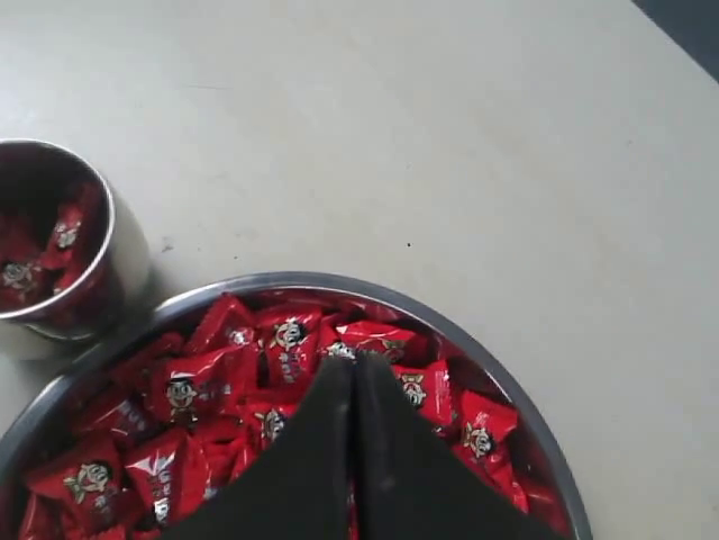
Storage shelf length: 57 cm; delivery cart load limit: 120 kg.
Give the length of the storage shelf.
57 cm
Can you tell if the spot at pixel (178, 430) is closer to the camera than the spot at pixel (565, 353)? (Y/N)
Y
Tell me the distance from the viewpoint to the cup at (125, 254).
approximately 0.210 m
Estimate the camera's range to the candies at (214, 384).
approximately 0.222 m
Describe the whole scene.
A large round metal container full of small shiny red wrapped packets sits on a pale surface, with a dark gripper reaching over it. To its upper left is a smaller metal cup that also has red packets inside. The rest of the pale surface is mostly bare, with a dark area in the top right corner.
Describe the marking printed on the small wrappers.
The wrappers are printed with a cartoon character's face.
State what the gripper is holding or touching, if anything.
The dark gripper is over the red packets, but it isn't clear whether it is holding or touching any of them.
